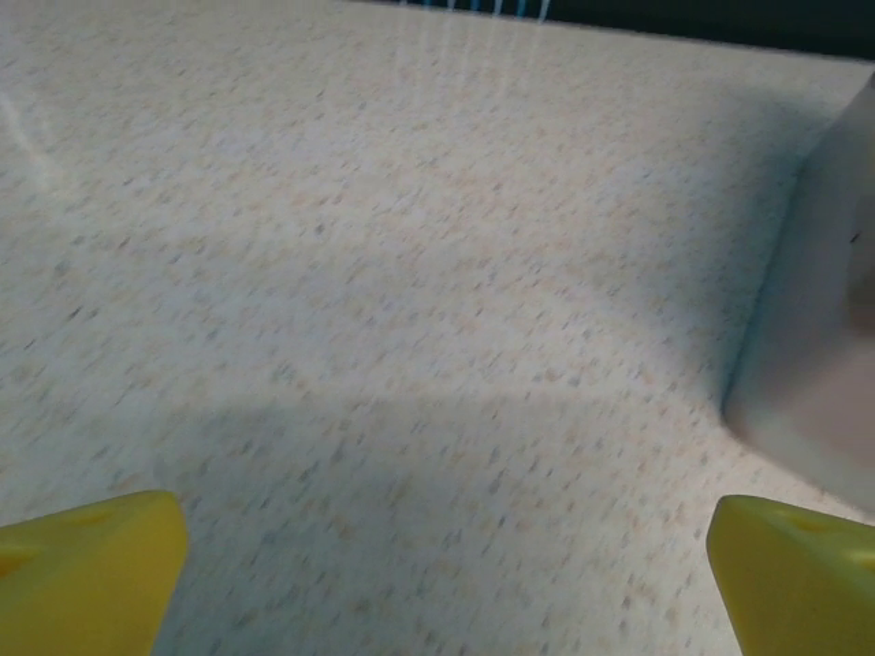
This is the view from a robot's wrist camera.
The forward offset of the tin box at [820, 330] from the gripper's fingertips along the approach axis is 3.2 inches.
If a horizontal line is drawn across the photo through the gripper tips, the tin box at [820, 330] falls above it.
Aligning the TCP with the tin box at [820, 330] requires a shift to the right.
